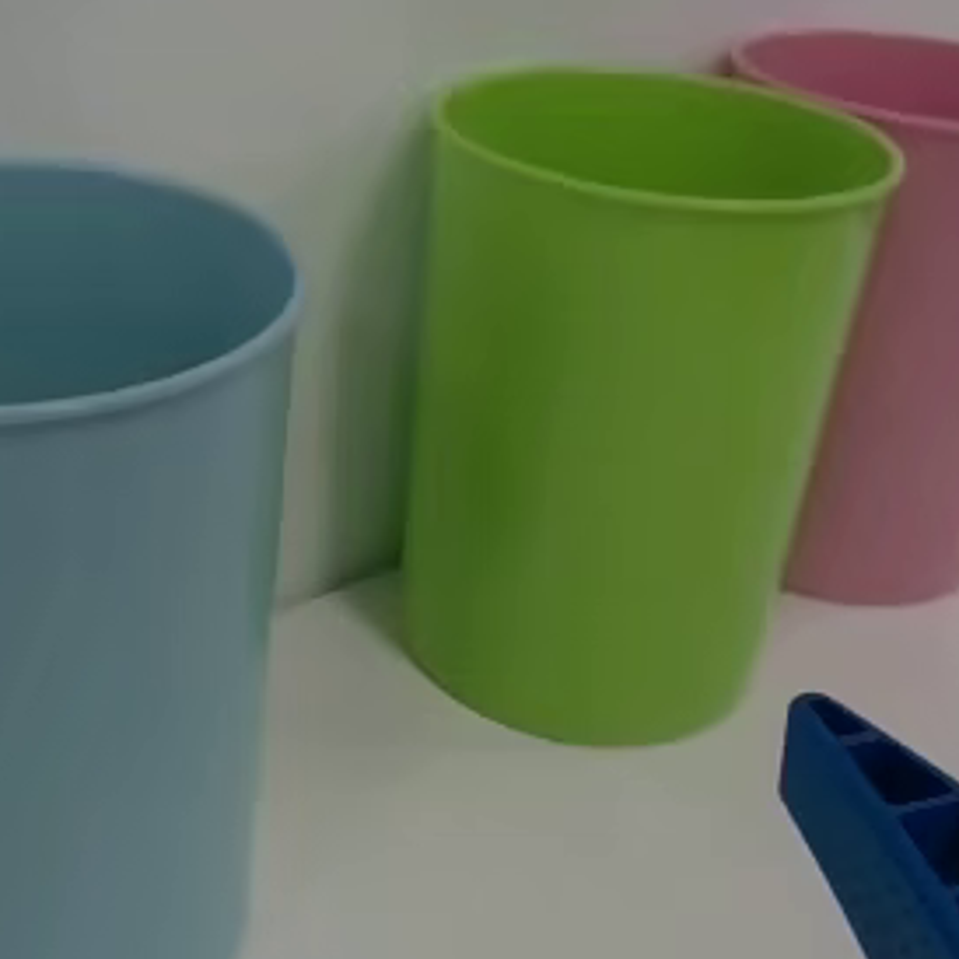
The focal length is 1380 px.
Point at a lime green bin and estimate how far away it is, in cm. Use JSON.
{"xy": [631, 348], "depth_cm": 45.1}
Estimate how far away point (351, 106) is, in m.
0.51
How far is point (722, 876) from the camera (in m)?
0.47
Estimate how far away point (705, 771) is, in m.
0.52
